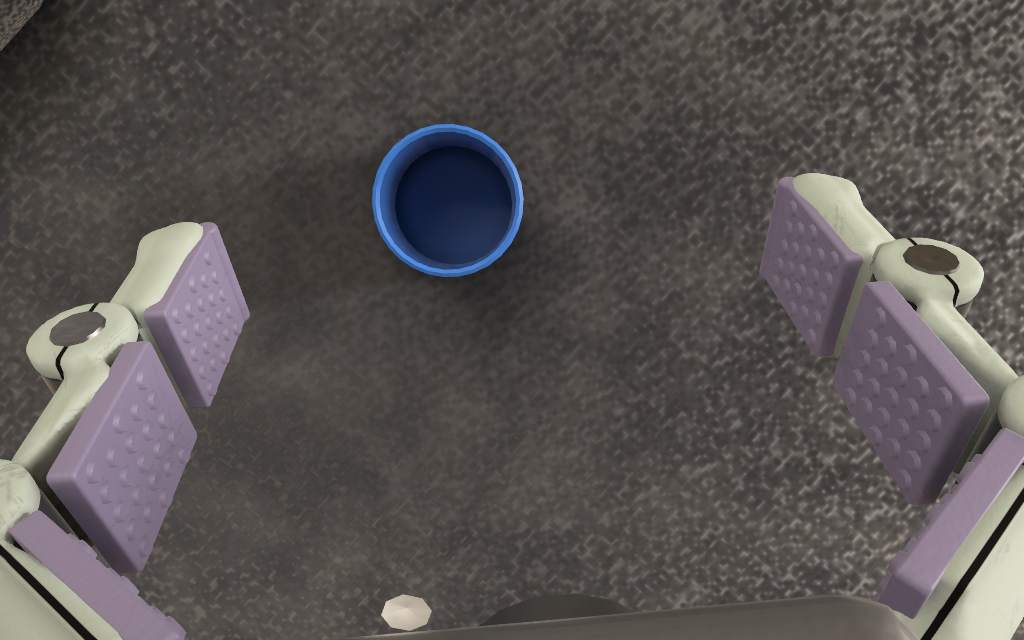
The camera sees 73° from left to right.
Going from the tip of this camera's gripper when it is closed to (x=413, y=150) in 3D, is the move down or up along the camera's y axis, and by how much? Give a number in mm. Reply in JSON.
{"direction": "up", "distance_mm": 59}

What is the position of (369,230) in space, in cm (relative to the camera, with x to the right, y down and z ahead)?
(-6.9, -4.3, 33.5)

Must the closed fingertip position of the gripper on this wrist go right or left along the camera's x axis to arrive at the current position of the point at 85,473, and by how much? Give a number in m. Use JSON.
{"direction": "left", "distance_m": 0.051}

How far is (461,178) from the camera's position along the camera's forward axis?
33.0cm

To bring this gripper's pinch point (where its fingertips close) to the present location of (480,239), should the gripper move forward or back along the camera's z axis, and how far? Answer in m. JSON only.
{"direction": "forward", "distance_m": 0.195}

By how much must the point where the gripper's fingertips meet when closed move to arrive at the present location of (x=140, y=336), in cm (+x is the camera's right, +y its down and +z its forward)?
(-5.7, 1.8, -2.9)

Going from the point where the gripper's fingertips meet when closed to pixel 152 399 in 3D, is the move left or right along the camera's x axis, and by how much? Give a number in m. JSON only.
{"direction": "left", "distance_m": 0.051}

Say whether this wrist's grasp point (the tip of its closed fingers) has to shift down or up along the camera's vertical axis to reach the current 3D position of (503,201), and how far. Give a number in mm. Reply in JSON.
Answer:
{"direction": "up", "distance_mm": 42}

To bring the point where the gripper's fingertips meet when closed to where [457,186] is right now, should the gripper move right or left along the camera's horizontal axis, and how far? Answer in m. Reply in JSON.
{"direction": "left", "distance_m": 0.024}

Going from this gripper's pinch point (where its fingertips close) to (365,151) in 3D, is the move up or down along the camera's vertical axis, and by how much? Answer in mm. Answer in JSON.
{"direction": "up", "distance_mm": 65}

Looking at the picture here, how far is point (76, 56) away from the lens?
320 millimetres

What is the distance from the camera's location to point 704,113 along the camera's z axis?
33.3 centimetres

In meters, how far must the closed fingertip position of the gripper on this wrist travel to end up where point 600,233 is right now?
0.206

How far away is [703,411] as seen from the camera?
35.2 centimetres

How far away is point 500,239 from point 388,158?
74 mm

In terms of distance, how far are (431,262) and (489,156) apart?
5.6 cm

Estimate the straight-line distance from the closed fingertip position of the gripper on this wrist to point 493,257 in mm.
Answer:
149

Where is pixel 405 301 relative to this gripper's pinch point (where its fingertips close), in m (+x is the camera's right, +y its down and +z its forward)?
(-0.050, 0.006, 0.201)

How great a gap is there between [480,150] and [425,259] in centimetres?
5.6

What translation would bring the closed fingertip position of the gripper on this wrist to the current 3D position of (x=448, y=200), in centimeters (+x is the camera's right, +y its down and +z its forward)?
(-2.8, -4.2, 19.2)
